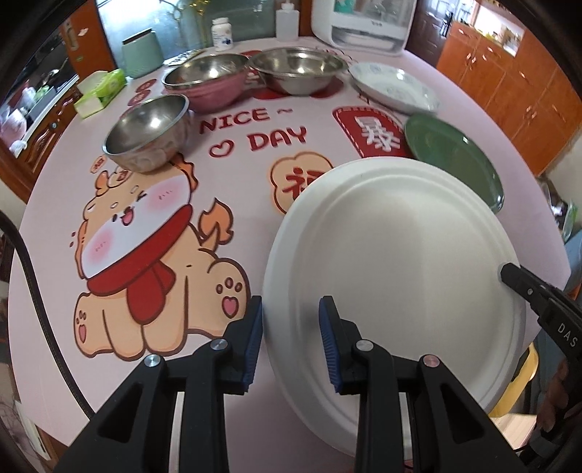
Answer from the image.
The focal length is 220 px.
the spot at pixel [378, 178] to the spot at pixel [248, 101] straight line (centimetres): 23.6
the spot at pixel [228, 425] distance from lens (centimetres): 12.7
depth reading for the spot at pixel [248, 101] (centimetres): 27.3
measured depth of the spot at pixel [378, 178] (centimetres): 15.4
